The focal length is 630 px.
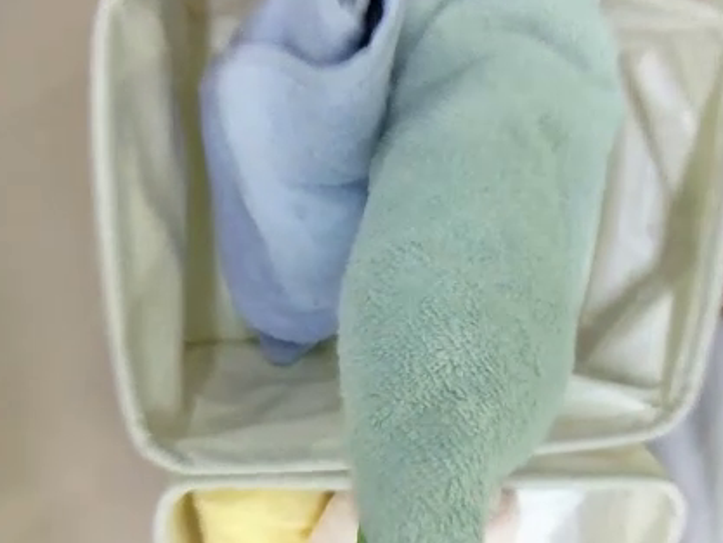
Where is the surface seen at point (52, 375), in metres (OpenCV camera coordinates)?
(-0.214, 0.066, 0.395)

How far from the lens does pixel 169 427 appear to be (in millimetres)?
278

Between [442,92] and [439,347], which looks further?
[442,92]

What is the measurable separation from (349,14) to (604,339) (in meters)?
0.261

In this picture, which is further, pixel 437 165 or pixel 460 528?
pixel 437 165

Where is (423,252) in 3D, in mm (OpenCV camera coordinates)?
(13, -4, 136)

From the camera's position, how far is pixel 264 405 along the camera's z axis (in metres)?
0.322

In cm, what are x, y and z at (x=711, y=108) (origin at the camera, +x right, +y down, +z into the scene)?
(17.2, -8.6, 27.5)

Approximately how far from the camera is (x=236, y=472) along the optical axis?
0.272m

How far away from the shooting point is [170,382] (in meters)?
0.288

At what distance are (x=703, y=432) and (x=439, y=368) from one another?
336mm

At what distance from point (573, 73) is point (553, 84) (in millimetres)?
11

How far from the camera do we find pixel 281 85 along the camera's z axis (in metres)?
0.216

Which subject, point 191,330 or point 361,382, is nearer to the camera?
point 361,382

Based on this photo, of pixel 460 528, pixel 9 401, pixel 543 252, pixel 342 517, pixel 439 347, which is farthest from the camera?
pixel 9 401

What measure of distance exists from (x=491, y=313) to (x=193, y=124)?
25.7 cm

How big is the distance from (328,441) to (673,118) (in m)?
0.247

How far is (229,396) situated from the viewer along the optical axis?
13.08 inches

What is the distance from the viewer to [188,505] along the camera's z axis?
0.307 meters

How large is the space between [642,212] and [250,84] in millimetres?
244

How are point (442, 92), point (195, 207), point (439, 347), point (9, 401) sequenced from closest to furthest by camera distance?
point (439, 347) → point (442, 92) → point (195, 207) → point (9, 401)

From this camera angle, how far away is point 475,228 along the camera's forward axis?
139mm

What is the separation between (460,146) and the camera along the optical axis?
154 mm
